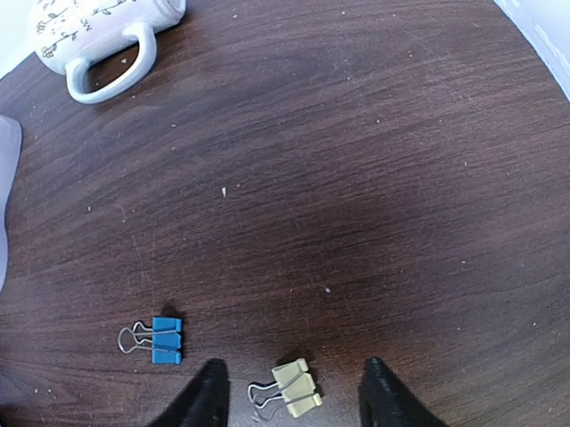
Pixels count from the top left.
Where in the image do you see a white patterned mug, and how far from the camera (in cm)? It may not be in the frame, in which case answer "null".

(98, 36), 17.1 centimetres

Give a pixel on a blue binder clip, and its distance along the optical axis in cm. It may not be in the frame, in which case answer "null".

(159, 340), 14.3 centimetres

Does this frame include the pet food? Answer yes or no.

no

